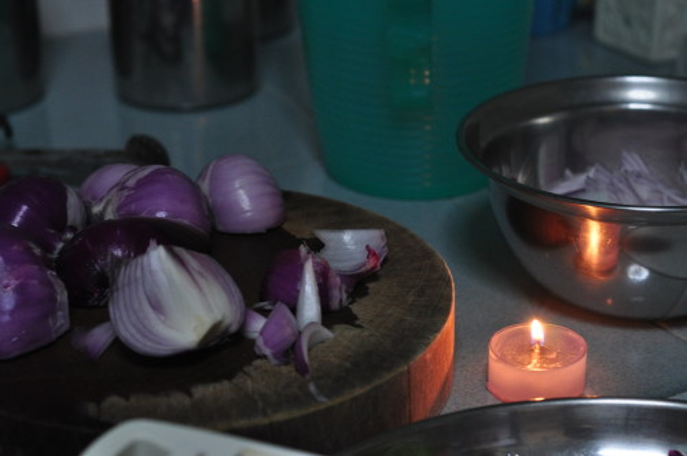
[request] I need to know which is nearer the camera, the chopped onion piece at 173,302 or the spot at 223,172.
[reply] The chopped onion piece at 173,302.
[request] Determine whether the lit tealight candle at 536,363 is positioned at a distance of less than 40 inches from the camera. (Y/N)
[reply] Y.
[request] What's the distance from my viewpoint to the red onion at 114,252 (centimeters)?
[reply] About 66.7 centimeters.
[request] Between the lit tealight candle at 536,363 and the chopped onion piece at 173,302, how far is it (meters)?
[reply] About 0.157 meters.
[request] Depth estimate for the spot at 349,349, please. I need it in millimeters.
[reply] About 650 millimeters.
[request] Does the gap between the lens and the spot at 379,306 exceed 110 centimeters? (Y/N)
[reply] N.
